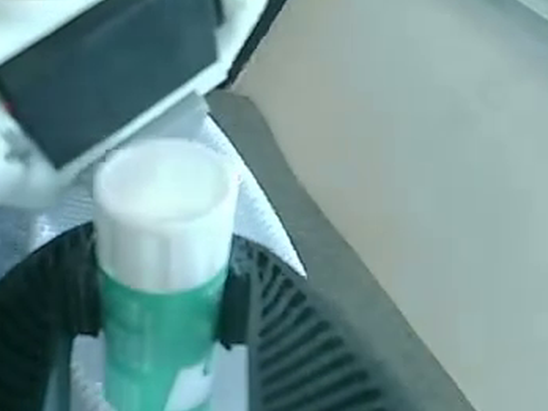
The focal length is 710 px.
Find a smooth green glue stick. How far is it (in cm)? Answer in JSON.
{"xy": [153, 339], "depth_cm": 11.2}
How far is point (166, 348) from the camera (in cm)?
11.3
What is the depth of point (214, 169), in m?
0.111
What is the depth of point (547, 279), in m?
0.512
